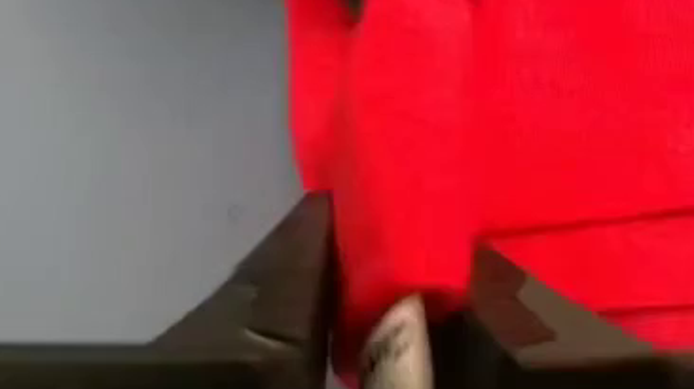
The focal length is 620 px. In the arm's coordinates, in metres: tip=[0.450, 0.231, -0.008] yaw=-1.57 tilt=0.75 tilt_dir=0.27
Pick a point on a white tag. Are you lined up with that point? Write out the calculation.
White tag: pixel (387, 357)
Spot straight below the gripper: (364, 212)
Error right in the picture ≈ 0.007 m
Error up in the picture ≈ -0.024 m
Picture right, in the arm's axes = (cos(yaw), sin(yaw)) = (cos(-1.57), sin(-1.57)) = (0.001, -1.000)
Picture up, in the arm's axes = (-sin(yaw), cos(yaw)) = (1.000, 0.001)
Move = error right × picture right + error up × picture up = 0.007 × (0.001, -1.000) + (-0.024) × (1.000, 0.001) = (-0.024, -0.007) m
Target = tip + move = (0.450, 0.231) + (-0.024, -0.007) = (0.426, 0.224) m
Distance to move = √((-0.024)² + (-0.007)²) = 0.025 m
Lined up (within 0.02 m)? 0.025 ≥ 0.02, so no
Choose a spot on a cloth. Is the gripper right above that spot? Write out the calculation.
Cloth: pixel (607, 14)
Spot straight below the gripper: (364, 212)
Error right in the picture ≈ 0.046 m
Error up in the picture ≈ 0.035 m
Picture right, in the arm's axes = (cos(yaw), sin(yaw)) = (cos(-1.57), sin(-1.57)) = (0.001, -1.000)
Picture up, in the arm's axes = (-sin(yaw), cos(yaw)) = (1.000, 0.001)
Move = error right × picture right + error up × picture up = 0.046 × (0.001, -1.000) + 0.035 × (1.000, 0.001) = (0.035, -0.046) m
Target = tip + move = (0.450, 0.231) + (0.035, -0.046) = (0.485, 0.185) m
Distance to move = √(0.035² + (-0.046)²) = 0.058 m
Lined up (within 0.02 m)? 0.058 ≥ 0.02, so no
